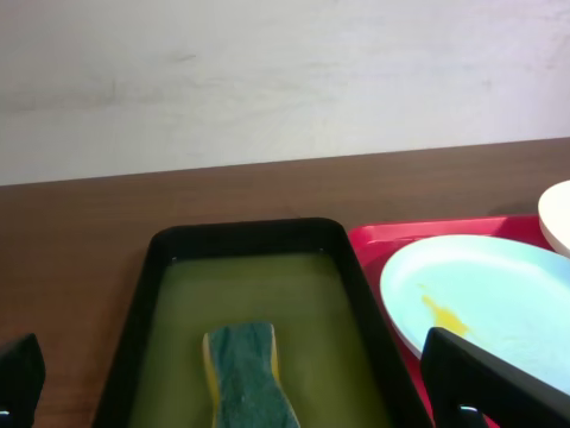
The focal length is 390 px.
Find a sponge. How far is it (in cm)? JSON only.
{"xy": [251, 403], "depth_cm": 23.3}
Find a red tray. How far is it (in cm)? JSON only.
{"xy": [378, 239], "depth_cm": 41.1}
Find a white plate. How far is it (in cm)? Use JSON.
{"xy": [525, 302], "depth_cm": 32.0}
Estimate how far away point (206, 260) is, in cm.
40.2
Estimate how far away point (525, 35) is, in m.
0.553
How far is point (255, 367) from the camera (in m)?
0.257
